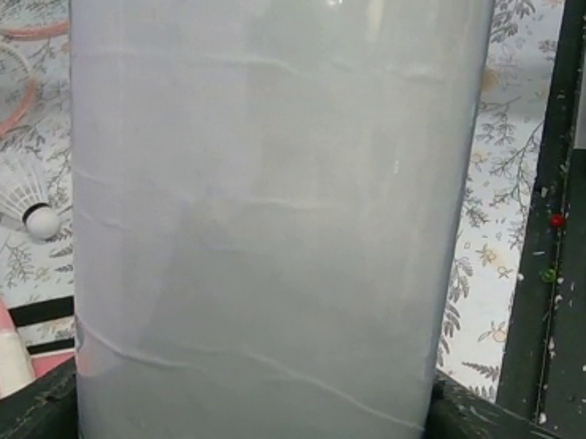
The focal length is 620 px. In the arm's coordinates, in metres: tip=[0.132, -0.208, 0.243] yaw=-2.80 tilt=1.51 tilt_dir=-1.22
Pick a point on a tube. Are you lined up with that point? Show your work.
Tube: pixel (279, 181)
Going straight down, the gripper lands at: (247, 361)
Offset right in the picture ≈ 0.021 m
Offset up in the picture ≈ -0.019 m (as if seen from straight overhead; perspective puts the point's pixel above the landing spot)
Picture right, in the arm's axes = (cos(yaw), sin(yaw)) = (cos(-2.80), sin(-2.80)) = (-0.942, -0.335)
Picture up, in the arm's axes = (-sin(yaw), cos(yaw)) = (0.335, -0.942)
Move = offset right · picture right + offset up · picture up = 0.021 · (-0.942, -0.335) + (-0.019) · (0.335, -0.942) = (-0.026, 0.011) m
Target = tip + move = (0.132, -0.208) + (-0.026, 0.011) = (0.106, -0.197) m
Length of the move = √((-0.026)² + 0.011²) = 0.028 m
Lined up (within 0.02 m)? 0.028 ≥ 0.02, so no
